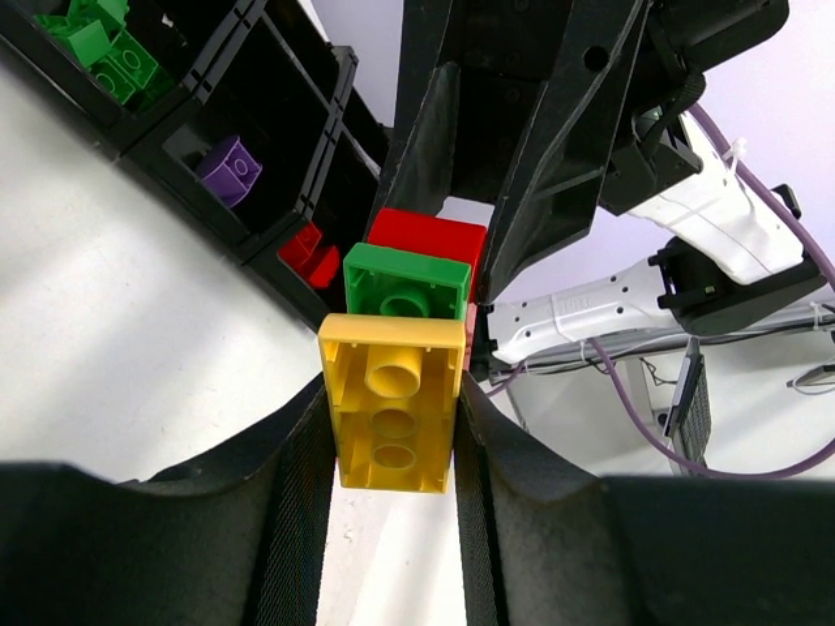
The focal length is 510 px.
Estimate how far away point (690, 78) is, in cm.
24.9
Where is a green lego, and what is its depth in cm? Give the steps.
Position in the image: (407, 284)
Endpoints: (345, 277), (468, 287)
Size in the image = sqrt((468 - 345)^2 + (287 - 277)^2) = 123 px
True size ≈ 3.2 cm
Depth = focal length * true size / size in the image = 510 * 3.2 / 123 = 13.3 cm
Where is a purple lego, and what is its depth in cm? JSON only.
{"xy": [232, 170], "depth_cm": 41.5}
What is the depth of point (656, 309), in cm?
50.2
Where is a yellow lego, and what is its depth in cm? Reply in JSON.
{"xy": [392, 417], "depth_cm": 12.2}
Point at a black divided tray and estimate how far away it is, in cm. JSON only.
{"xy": [148, 140], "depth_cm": 34.4}
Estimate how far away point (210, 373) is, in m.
0.41
